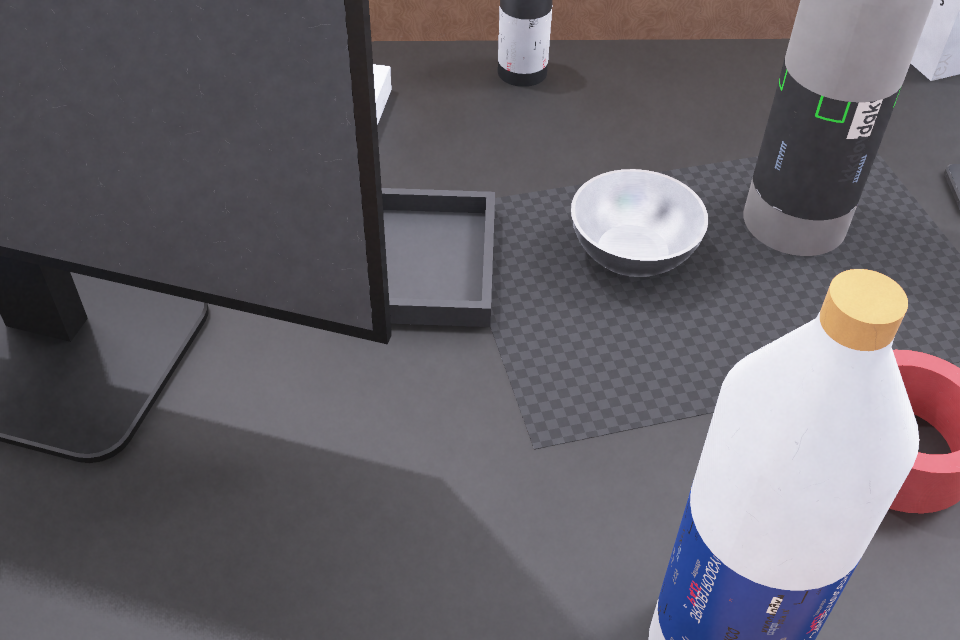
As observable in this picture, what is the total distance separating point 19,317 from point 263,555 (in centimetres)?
27.5

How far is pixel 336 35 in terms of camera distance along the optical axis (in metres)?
0.503

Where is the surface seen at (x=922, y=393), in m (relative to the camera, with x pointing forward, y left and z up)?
(0.747, -0.316, -0.053)

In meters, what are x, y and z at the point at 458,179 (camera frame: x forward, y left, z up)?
(0.934, 0.019, 0.125)

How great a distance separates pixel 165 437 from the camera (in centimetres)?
73.9

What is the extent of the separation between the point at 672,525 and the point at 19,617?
0.418 m

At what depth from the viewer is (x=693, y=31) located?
1270mm

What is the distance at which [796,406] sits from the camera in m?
0.433

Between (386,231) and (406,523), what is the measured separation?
28.2 cm

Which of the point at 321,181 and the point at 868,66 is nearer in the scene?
the point at 321,181

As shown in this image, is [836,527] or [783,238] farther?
[783,238]

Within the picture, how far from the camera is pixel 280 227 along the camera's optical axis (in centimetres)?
61.3

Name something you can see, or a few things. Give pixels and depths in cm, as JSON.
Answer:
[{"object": "bowl", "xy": [638, 221], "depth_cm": 88.9}]

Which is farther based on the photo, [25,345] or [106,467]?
[25,345]

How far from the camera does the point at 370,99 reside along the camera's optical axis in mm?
528

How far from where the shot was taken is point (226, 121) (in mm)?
564

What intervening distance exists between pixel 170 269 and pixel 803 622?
16.94 inches

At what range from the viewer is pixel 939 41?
3.356 feet
